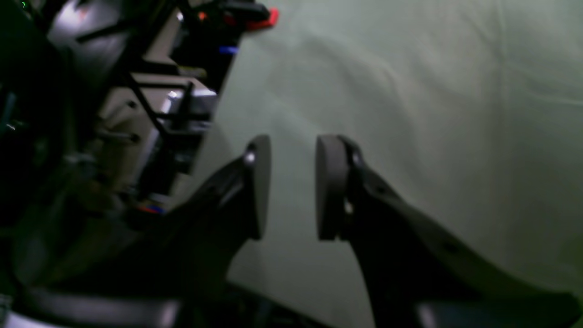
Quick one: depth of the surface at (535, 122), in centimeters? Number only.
19
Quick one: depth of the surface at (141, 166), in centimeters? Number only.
115
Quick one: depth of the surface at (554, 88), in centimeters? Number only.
19
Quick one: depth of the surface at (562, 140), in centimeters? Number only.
18
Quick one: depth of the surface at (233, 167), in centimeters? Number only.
10
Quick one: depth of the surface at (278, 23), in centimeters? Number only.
38
